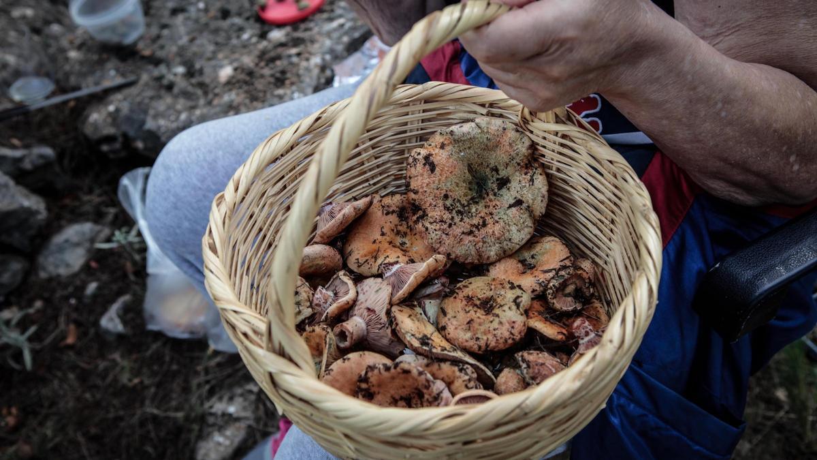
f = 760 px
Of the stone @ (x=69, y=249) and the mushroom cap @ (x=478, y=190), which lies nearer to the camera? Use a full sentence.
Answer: Of the stone @ (x=69, y=249) and the mushroom cap @ (x=478, y=190), the one in front from the camera's view is the mushroom cap.
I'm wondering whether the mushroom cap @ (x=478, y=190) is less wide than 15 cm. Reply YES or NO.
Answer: YES
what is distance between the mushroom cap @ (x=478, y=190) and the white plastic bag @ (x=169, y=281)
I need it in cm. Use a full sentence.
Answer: The segment joining the mushroom cap @ (x=478, y=190) and the white plastic bag @ (x=169, y=281) has a length of 39.5 cm.
